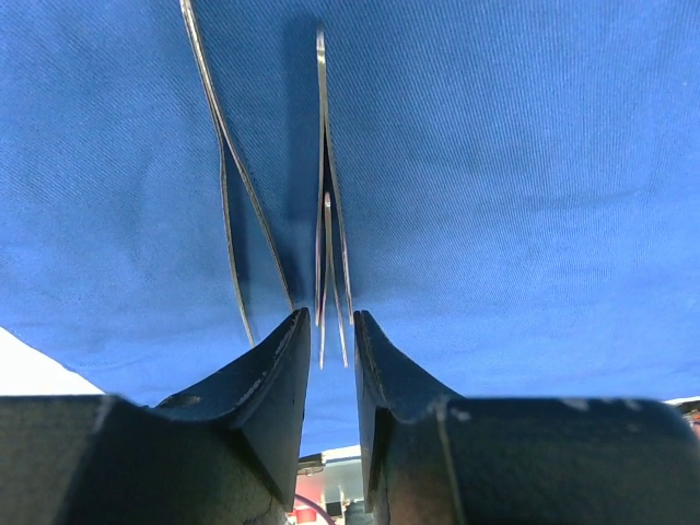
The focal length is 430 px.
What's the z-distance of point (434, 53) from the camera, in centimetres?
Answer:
8.6 centimetres.
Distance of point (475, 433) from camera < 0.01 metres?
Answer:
No.
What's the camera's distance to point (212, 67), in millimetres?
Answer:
82 millimetres.
